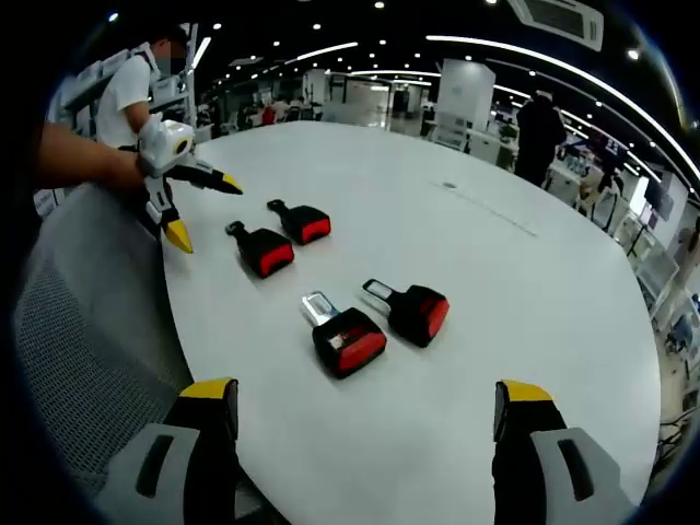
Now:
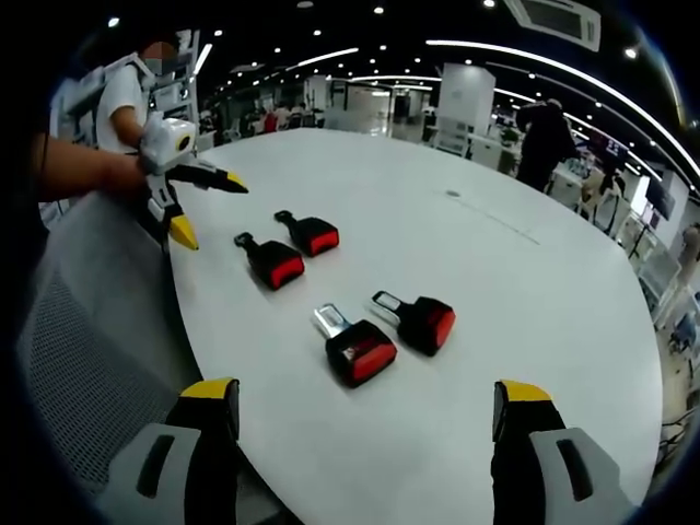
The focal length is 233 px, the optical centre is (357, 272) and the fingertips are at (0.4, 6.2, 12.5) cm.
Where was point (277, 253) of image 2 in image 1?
[267, 240]
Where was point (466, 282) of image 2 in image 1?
[460, 272]
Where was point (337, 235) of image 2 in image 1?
[329, 223]
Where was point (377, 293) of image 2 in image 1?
[368, 281]
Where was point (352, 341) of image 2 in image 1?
[340, 329]
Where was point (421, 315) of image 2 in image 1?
[413, 304]
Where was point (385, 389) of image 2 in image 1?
[375, 381]
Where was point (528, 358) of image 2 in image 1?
[525, 351]
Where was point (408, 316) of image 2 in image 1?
[399, 305]
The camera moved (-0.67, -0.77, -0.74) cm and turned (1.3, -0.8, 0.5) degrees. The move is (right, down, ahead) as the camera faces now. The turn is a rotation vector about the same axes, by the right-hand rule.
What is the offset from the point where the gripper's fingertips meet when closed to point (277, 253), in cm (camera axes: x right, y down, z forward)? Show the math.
Same point in image 1: (267, 240)
Lens distortion: small
Corrected for the turn = (267, 240) rotated by (-1.3, 0.8, -0.5) degrees = (271, 246)
Parallax in y = 246 - 253 = -7 px, too small to triangulate
Estimated depth ~ 27.7 cm
Right of the camera ~ -9.9 cm
Down from the camera ~ -2.3 cm
Offset = (right, down, depth) - fingertips = (-9.9, -2.3, 27.7) - (0.4, 6.2, 12.5) = (-10.3, -8.5, 15.2) cm
Would closing now pinch that exact spot? no
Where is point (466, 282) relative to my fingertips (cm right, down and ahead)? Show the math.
Same point in image 1: (460, 272)
Lens distortion: small
Corrected for the turn = (460, 272) rotated by (-1.3, 0.8, -0.5) degrees = (464, 276)
Parallax in y = 276 - 282 = -6 px, too small to triangulate
Estimated depth ~ 29.9 cm
Right of the camera ~ 15.2 cm
Down from the camera ~ 1.5 cm
Offset = (right, down, depth) - fingertips = (15.2, 1.5, 29.9) - (0.4, 6.2, 12.5) = (14.8, -4.7, 17.4) cm
Would closing now pinch that exact spot? no
